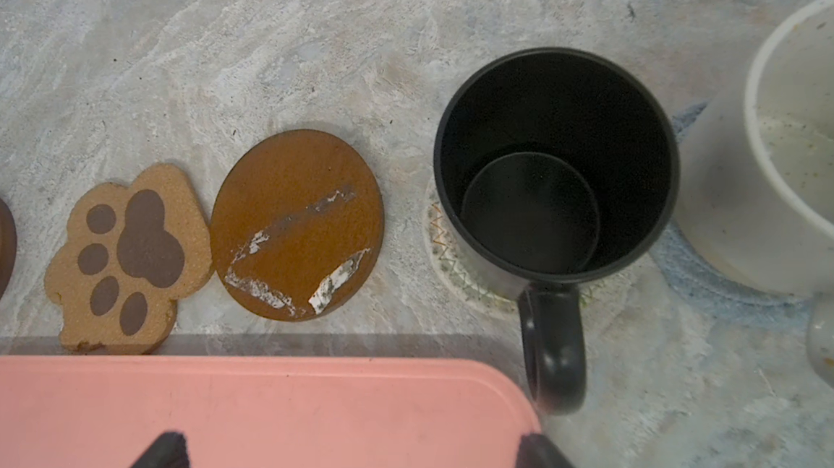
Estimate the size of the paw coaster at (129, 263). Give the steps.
True size ≈ 12.1 cm
Opposite edges: (99, 185), (155, 346)
Size in pixels = √((155 - 99)² + (346 - 185)²) = 170 px
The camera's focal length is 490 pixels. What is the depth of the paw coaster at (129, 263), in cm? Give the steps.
Distance = focal length × true size / size in pixels = 490 × 12.1 / 170 = 34.9 cm
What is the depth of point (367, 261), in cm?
28.1
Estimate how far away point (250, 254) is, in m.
0.30
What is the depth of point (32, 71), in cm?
42.2
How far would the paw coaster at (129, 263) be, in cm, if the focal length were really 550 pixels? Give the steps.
Distance = focal length × true size / size in pixels = 550 × 12.1 / 170 = 39.1 cm
